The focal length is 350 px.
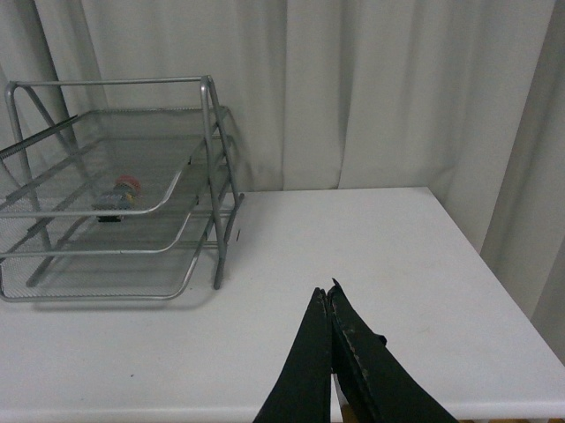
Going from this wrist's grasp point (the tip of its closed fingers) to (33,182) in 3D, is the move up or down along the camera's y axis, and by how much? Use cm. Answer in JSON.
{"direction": "up", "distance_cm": 6.8}

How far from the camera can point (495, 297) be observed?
0.469m

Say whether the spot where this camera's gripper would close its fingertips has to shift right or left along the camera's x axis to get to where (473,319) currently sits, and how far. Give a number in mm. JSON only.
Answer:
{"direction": "right", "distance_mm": 232}

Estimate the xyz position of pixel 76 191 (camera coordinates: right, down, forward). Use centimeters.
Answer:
(-27.9, -3.3, 47.1)

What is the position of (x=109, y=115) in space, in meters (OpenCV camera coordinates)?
(-0.313, -0.183, 0.633)

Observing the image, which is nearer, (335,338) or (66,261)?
(335,338)

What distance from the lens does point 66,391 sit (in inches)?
14.60

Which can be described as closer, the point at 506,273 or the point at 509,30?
the point at 509,30

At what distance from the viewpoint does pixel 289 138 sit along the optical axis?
0.665 meters

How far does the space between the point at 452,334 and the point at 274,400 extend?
1.404 ft

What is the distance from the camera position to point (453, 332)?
423mm

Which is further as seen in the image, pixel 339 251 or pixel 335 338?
pixel 339 251

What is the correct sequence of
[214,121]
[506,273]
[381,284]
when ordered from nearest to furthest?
[381,284] < [214,121] < [506,273]

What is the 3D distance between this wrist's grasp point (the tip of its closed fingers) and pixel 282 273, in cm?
42.6

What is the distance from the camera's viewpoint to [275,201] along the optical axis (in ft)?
2.296

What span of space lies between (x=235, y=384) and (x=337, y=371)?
33.0 centimetres

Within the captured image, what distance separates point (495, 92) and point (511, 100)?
0.028 metres

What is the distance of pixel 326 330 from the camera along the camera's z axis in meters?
0.079

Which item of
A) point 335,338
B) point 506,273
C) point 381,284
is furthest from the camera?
point 506,273

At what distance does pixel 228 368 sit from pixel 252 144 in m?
0.419

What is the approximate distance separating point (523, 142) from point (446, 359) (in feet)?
1.546

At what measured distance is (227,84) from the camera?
60.5 centimetres

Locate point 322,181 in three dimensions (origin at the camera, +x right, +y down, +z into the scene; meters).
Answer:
(0.081, -0.071, 0.721)

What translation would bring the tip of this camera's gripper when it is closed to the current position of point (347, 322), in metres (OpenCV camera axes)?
(0.007, 0.002, -0.019)

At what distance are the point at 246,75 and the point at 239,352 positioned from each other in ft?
1.450

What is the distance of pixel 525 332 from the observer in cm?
41.8

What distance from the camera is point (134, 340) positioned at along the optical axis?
42.4 cm
